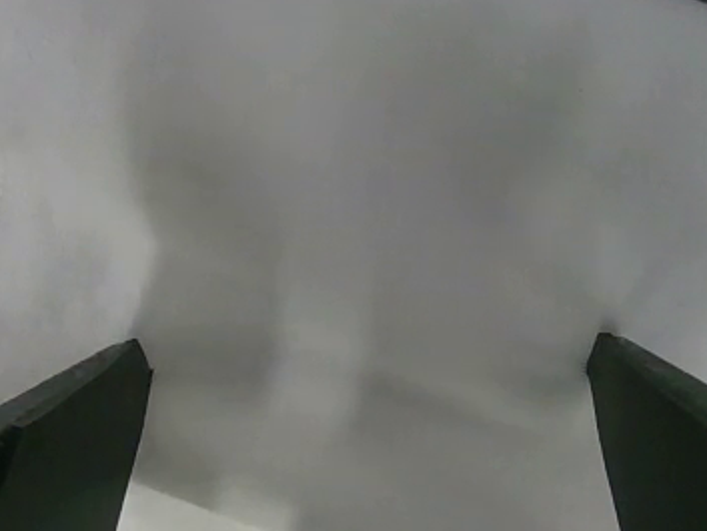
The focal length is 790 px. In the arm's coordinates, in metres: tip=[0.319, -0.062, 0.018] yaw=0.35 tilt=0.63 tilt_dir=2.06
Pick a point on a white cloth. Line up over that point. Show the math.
White cloth: at (425, 141)
Spot straight below the gripper: (367, 359)
Error right in the image ≈ 0.010 m
Error up in the image ≈ 0.042 m
Image right, in the arm's axes = (cos(yaw), sin(yaw)) = (cos(0.35), sin(0.35)) = (0.939, 0.343)
Image up, in the arm's axes = (-sin(yaw), cos(yaw)) = (-0.343, 0.939)
Move = error right · image right + error up · image up = 0.010 · (0.939, 0.343) + 0.042 · (-0.343, 0.939) = (-0.005, 0.043) m
Goal = tip + move = (0.319, -0.062) + (-0.005, 0.043) = (0.314, -0.019) m
Distance to move = √((-0.005)² + 0.043²) = 0.043 m
Lined up to begin with (within 0.02 m)? 0.043 ≥ 0.02, so no
